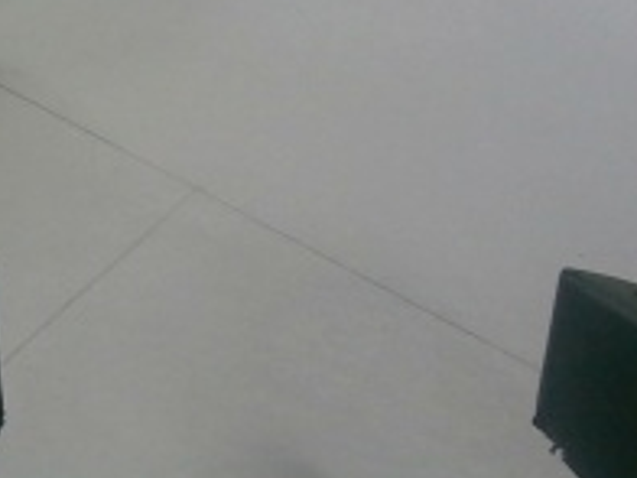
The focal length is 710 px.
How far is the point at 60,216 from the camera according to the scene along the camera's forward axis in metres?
0.174

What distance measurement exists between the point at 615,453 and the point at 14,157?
0.165 metres

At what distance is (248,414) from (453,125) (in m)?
0.114

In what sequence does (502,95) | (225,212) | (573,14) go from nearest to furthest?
1. (225,212)
2. (502,95)
3. (573,14)

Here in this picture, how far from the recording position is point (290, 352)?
0.156 m

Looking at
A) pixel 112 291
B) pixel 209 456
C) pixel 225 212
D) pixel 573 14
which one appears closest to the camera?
pixel 209 456

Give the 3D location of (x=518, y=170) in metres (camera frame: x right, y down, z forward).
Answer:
(0.054, -0.018, 0.207)

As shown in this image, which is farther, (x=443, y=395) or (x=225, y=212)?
(x=225, y=212)

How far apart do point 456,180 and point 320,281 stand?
0.054 m

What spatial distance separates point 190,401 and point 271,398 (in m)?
0.017

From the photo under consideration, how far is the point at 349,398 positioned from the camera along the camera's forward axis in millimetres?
151

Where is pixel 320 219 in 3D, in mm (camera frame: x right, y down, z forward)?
(0, -5, 185)

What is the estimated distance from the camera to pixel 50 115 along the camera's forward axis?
0.658 ft

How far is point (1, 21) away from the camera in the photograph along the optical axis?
0.230 m

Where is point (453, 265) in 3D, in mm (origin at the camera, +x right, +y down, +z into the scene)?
(32, 7, 180)

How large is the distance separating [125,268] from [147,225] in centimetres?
1.5

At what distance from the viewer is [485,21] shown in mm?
260

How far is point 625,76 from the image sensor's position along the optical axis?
0.244 metres

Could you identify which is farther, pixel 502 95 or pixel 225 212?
pixel 502 95

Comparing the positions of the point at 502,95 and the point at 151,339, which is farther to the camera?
the point at 502,95

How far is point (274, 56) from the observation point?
0.762 ft

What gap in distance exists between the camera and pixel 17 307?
154 mm

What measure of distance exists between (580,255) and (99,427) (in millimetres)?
124
